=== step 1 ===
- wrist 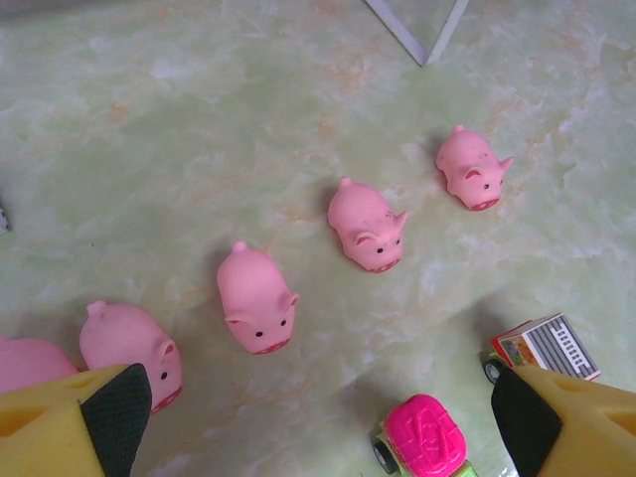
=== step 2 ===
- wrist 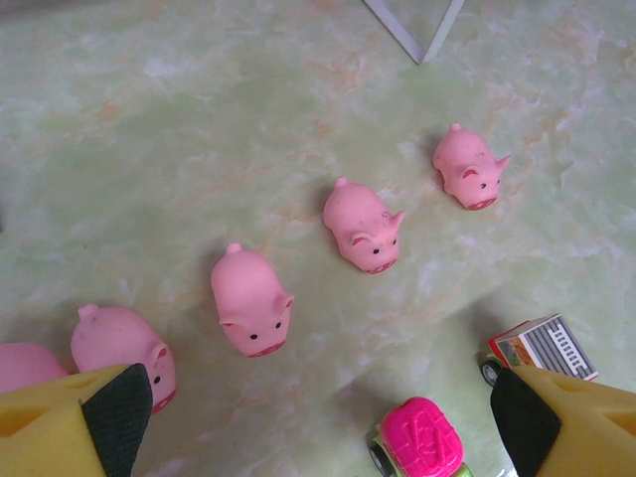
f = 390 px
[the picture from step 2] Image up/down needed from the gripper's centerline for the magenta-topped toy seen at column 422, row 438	down
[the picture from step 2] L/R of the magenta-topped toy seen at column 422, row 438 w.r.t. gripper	right
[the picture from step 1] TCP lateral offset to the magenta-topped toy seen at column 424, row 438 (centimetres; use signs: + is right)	+3.9
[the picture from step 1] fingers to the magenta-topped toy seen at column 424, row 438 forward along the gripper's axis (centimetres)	2.3
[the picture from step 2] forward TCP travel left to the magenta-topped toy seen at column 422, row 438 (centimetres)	2.2
